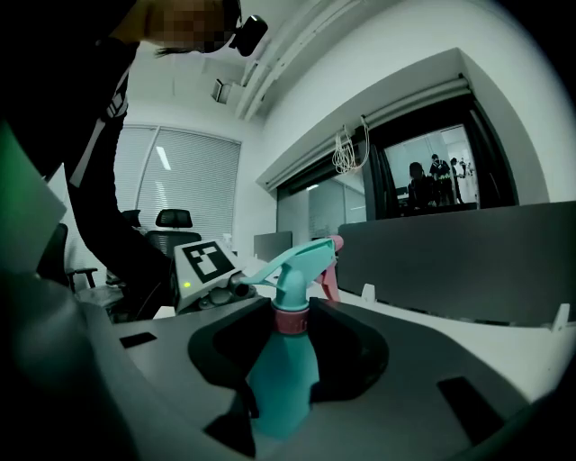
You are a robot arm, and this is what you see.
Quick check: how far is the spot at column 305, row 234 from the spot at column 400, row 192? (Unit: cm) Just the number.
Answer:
115.0
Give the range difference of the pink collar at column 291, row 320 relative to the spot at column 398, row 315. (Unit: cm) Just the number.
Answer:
-16.5
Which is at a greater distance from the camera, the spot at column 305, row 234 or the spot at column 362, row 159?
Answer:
spot at column 305, row 234
